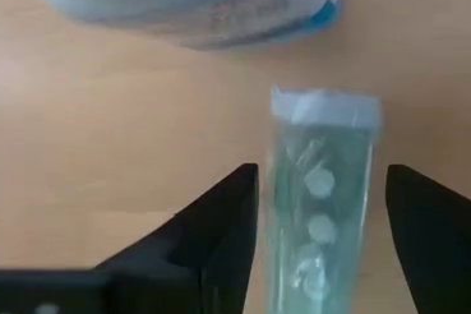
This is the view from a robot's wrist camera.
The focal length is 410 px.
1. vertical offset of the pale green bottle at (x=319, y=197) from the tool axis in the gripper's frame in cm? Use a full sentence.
In the gripper frame, the pale green bottle at (x=319, y=197)'s up/down displacement from the approach line is 0.6 cm down.
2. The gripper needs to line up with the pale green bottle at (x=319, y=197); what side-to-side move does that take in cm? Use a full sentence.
Measured left/right from the fingertips, the pale green bottle at (x=319, y=197) sits 0.2 cm to the left.
